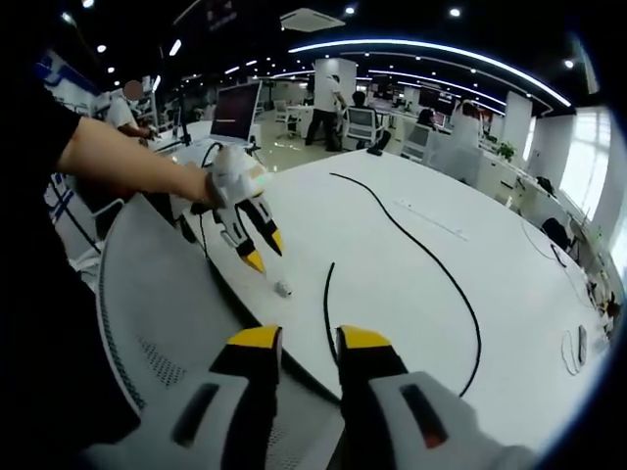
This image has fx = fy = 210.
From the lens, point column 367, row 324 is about 33 cm away.
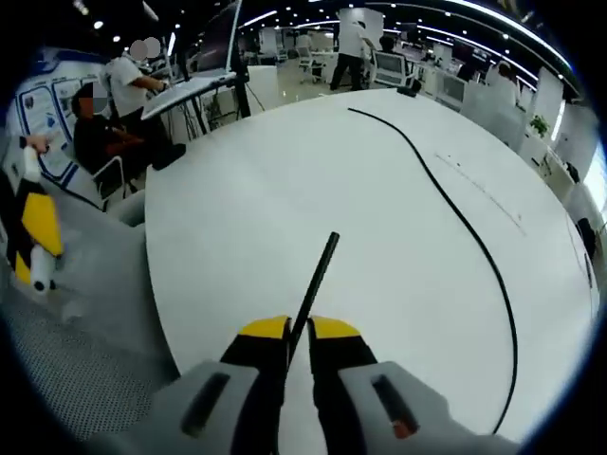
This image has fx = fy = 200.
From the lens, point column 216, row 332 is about 17 cm away.
